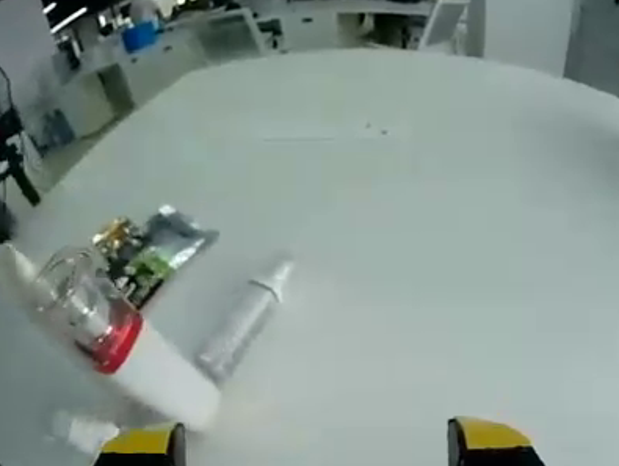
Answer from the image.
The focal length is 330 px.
(1) The spot at pixel column 237, row 322 and the tall white bottle at pixel column 126, row 349: distance? Use a full sentence.
Solution: distance from the spot at pixel column 237, row 322 to the tall white bottle at pixel column 126, row 349 is roughly 12cm
(2) Judging from the image, how far is the thin grey-white tube at pixel column 240, row 320 from the desk at pixel column 448, row 245? Use a full sentence.
Solution: Going straight from the thin grey-white tube at pixel column 240, row 320 to the desk at pixel column 448, row 245 covers 21cm.
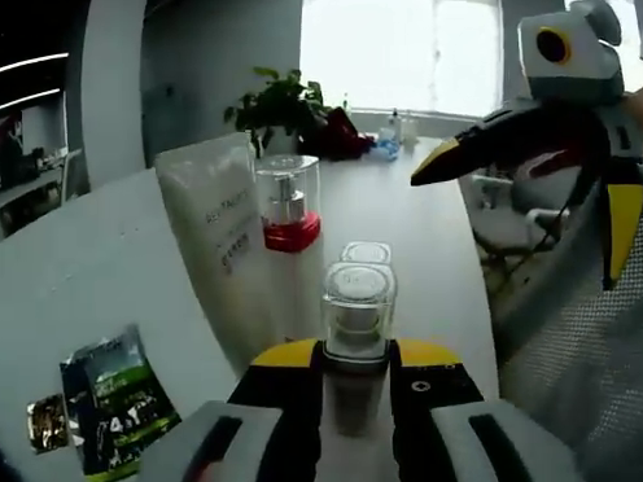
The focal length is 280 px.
(3) The spot at pixel column 174, row 318 and the potted plant at pixel column 278, row 113: distance? Use a full sentence.
Solution: distance from the spot at pixel column 174, row 318 to the potted plant at pixel column 278, row 113 is roughly 74cm
(4) Judging from the image, how far is the spot at pixel column 244, row 261 from the spot at pixel column 152, row 66? Use a full sentence.
Solution: Going straight from the spot at pixel column 244, row 261 to the spot at pixel column 152, row 66 covers 385cm.
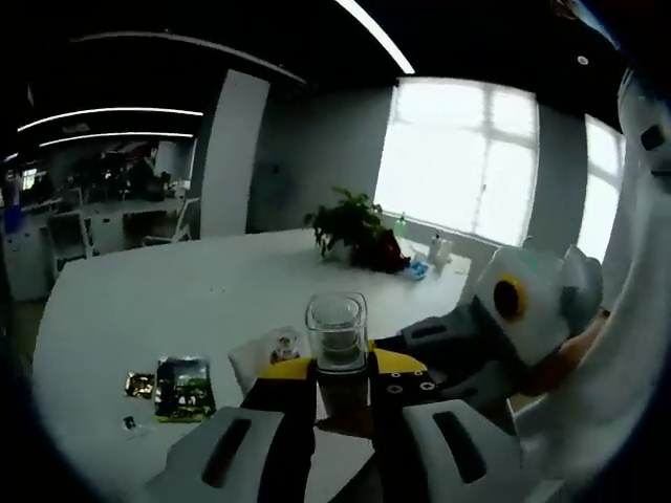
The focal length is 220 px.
(5) The spot at pixel column 395, row 246 and the dark green packet at pixel column 184, row 386: distance? Use a full sentence.
Solution: distance from the spot at pixel column 395, row 246 to the dark green packet at pixel column 184, row 386 is roughly 103cm
(6) Judging from the image, how far is the white table at pixel column 157, row 304 from the potted plant at pixel column 351, row 225? Use a full sentence.
Solution: Going straight from the white table at pixel column 157, row 304 to the potted plant at pixel column 351, row 225 covers 82cm.
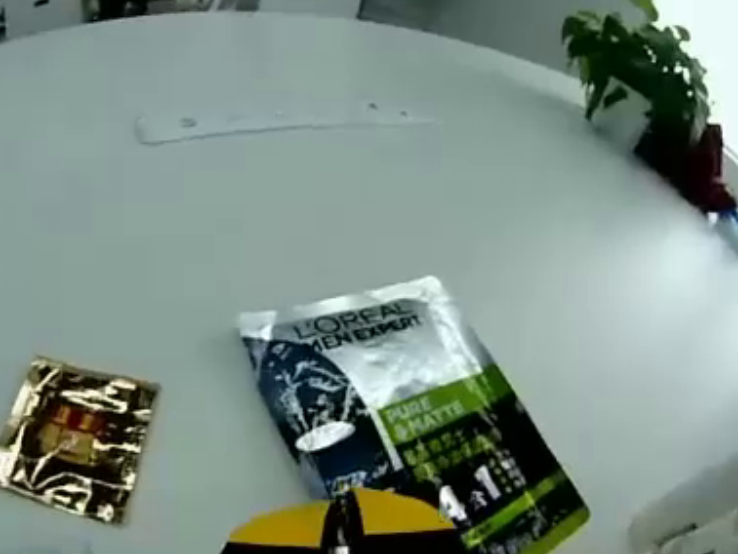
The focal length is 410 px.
(7) The white strip at pixel column 282, row 121 and the potted plant at pixel column 635, row 61: distance? Use a full sentence.
Solution: distance from the white strip at pixel column 282, row 121 to the potted plant at pixel column 635, row 61 is roughly 71cm
(8) Judging from the image, how far is the spot at pixel column 178, row 482 from the gold sachet at pixel column 73, row 437? Use a full sentence.
Solution: Going straight from the spot at pixel column 178, row 482 to the gold sachet at pixel column 73, row 437 covers 5cm.
